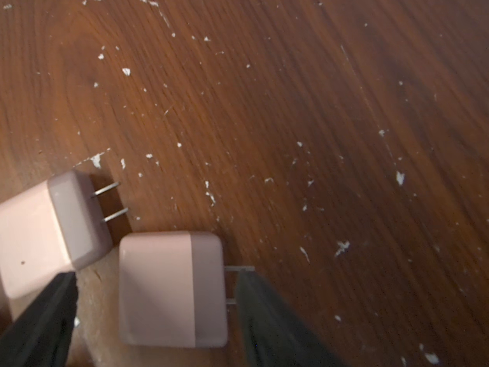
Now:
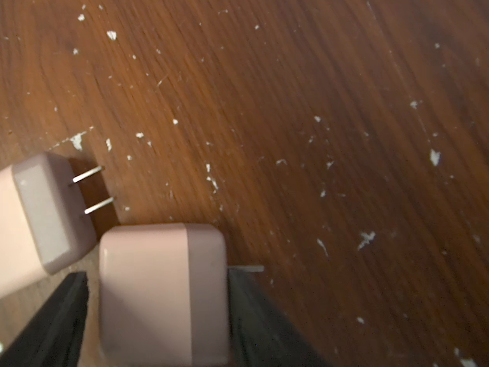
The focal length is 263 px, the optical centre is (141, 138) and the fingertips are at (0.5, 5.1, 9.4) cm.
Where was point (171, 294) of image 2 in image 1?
[178, 288]
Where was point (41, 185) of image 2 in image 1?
[71, 196]
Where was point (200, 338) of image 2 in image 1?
[202, 324]
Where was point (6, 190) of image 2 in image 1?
[42, 200]
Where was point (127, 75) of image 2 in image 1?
[139, 105]
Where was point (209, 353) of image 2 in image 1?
[210, 337]
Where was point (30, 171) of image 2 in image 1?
[62, 185]
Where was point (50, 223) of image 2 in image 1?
[78, 228]
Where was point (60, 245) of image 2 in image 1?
[85, 246]
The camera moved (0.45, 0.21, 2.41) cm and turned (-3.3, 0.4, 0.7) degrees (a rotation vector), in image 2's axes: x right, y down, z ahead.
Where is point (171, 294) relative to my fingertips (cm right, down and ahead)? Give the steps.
Same point in image 1: (178, 288)
Lens distortion: small
Corrected for the turn = (178, 288) rotated by (3.3, -0.4, -0.7) degrees = (177, 268)
Parallax in y = 268 − 294 = -26 px
Pixels from centre = 268 − 138 = 130 px
Depth = (focal length × move down − pixels from centre × move ahead) / parallax = (263 × 0.21 − 130 × 2.41) / (-26) = (55.23 − 313.3) / (-26) = -258.07 / (-26) = 9.9 cm
Right of the camera ≈ 1.2 cm
Down from the camera ≈ 5.5 cm
Offset = (right, down, depth) − fingertips = (1.2, 5.5, 9.9) − (0.5, 5.1, 9.4) = (0.7, 0.4, 0.5) cm
Would closing now pinch that exact spot? yes
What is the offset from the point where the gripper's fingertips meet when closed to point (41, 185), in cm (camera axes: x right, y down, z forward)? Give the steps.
Same point in image 1: (71, 196)
Lens distortion: small
Corrected for the turn = (71, 196) rotated by (3.3, -0.4, -0.7) degrees = (70, 181)
Parallax in x = 70 − 41 = 29 px
Pixels from centre = 70 − 141 = -71 px
Depth = (focal length × move right − pixels from centre × move ahead) / parallax = (263 × 0.45 − (-71) × 2.41) / 29 = (118.35 − (-171.11)) / 29 = 289.46 / 29 = 10.0 cm
Right of the camera ≈ -3.8 cm
Down from the camera ≈ 1.6 cm
Offset = (right, down, depth) − fingertips = (-3.8, 1.6, 10.0) − (0.5, 5.1, 9.4) = (-4.3, -3.5, 0.6) cm
Would closing now pinch that exact spot? no
